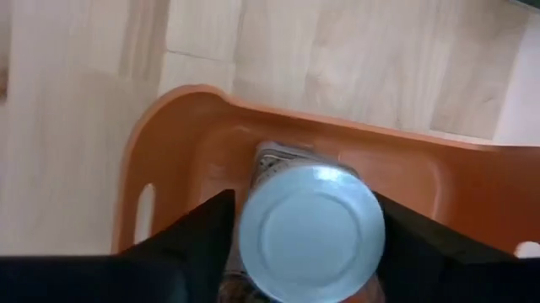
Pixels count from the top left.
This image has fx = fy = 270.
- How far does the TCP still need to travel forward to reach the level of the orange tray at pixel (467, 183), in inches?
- 2 inches from the fingertips.
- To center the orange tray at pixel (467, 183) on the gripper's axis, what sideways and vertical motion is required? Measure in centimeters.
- You'd move 11 centimeters right and 2 centimeters down.
